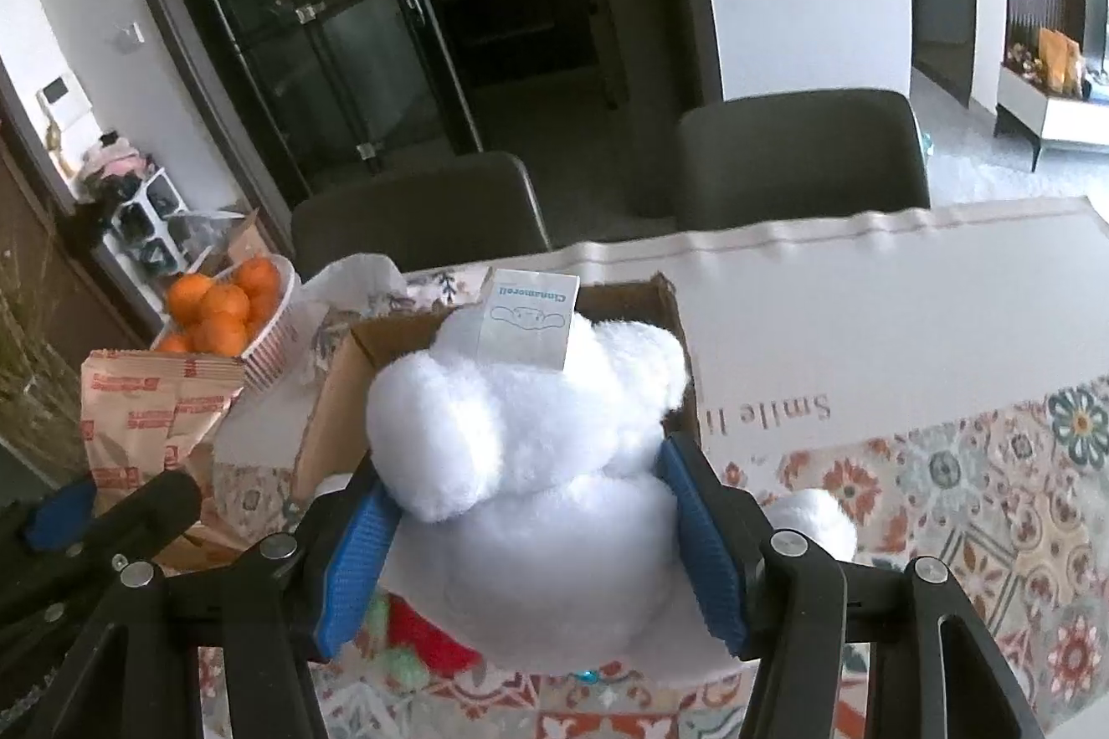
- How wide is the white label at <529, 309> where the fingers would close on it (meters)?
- 0.018 m.
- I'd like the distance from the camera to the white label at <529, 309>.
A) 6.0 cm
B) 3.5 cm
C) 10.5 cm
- C
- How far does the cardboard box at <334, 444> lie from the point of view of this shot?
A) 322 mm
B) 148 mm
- A
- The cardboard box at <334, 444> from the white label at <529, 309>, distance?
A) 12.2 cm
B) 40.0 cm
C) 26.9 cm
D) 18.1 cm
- C
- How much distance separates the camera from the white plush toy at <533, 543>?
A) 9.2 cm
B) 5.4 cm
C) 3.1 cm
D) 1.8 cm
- A
